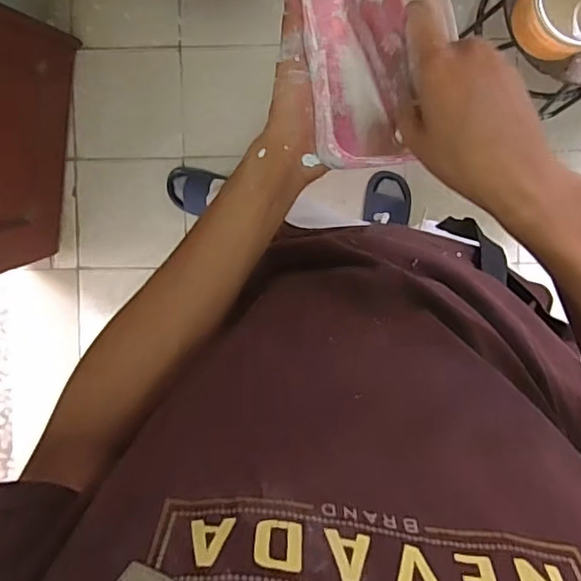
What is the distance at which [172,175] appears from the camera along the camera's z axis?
1494mm

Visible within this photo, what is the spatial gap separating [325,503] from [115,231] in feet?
4.657

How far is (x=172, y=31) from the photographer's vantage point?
1.452m

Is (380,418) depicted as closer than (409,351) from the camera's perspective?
Yes

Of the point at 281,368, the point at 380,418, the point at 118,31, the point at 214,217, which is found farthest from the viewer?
the point at 118,31

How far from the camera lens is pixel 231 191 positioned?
435 millimetres

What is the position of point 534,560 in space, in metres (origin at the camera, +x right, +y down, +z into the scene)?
(0.097, 0.101, 0.245)

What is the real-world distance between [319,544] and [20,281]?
164.3cm

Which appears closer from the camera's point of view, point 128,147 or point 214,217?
point 214,217

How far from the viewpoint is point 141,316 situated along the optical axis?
1.374 ft

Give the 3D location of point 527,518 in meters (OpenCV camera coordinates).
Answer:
(0.104, 0.094, 0.266)

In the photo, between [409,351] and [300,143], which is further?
[300,143]

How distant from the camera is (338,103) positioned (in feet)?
1.462

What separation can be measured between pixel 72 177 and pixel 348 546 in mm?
1514

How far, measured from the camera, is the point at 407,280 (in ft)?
1.373

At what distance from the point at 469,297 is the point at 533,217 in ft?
0.461

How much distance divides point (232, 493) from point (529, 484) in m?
0.140

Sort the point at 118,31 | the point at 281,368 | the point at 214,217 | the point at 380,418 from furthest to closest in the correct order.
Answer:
the point at 118,31 → the point at 214,217 → the point at 281,368 → the point at 380,418

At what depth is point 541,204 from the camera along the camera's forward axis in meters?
0.305

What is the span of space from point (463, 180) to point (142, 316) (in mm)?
241

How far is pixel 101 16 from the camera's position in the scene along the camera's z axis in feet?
4.723

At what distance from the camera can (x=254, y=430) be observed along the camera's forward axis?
0.993 feet

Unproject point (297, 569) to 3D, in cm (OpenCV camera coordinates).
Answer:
(0.4, 9.4, 22.9)
